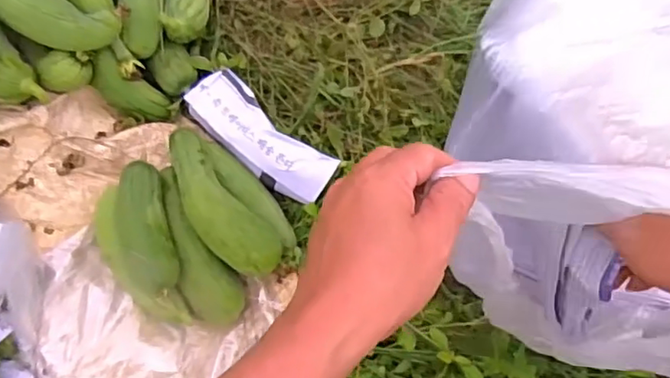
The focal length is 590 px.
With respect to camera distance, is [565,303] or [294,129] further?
[294,129]

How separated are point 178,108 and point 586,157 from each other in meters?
0.459

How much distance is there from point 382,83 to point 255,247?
252 millimetres

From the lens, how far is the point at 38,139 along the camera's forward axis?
2.171 feet

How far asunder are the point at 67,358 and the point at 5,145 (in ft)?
0.826

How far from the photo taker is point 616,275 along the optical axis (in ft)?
1.479

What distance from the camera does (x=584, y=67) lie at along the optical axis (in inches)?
22.45

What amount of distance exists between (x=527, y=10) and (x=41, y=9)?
1.672ft

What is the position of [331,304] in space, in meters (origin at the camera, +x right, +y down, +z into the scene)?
(-0.002, 0.056, 0.283)

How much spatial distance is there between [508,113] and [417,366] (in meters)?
0.272

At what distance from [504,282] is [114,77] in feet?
1.557

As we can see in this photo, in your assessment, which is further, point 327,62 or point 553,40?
point 327,62

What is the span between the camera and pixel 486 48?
666mm

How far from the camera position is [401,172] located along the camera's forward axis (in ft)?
1.072

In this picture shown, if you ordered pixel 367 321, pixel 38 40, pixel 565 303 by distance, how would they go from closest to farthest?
pixel 367 321 → pixel 565 303 → pixel 38 40

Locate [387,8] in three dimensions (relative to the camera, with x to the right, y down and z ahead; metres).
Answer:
(0.062, -0.215, 0.746)

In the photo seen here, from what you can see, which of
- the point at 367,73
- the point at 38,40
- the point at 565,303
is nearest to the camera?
the point at 565,303

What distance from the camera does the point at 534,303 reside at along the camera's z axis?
21.49 inches

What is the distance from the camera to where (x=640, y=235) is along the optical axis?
0.407 metres

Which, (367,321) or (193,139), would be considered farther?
(193,139)

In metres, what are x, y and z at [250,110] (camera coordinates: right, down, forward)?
(-0.094, -0.085, 0.670)

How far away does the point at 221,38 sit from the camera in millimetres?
734

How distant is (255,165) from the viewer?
664 mm
